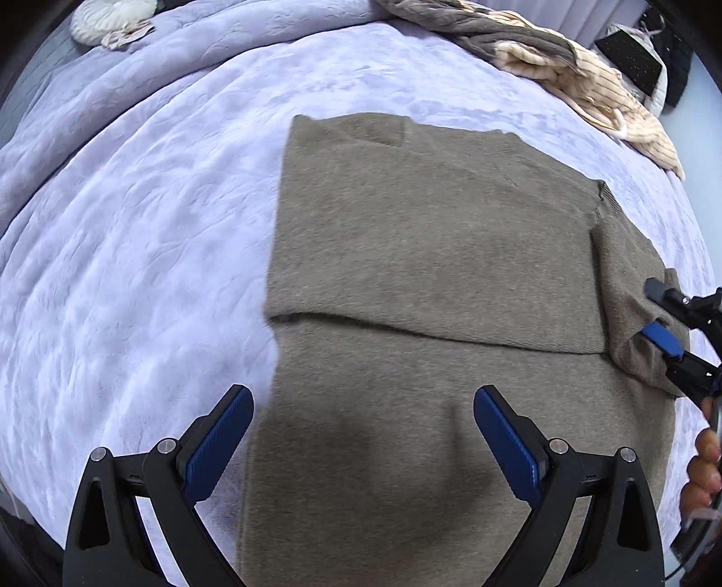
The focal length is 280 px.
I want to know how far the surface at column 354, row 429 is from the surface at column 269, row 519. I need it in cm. 6.9 cm
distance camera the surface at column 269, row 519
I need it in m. 0.105 m
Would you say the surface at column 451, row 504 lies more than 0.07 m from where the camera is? yep
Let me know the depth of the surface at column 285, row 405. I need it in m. 0.130 m
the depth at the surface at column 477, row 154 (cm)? 19.8 cm
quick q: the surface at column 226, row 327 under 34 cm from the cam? yep
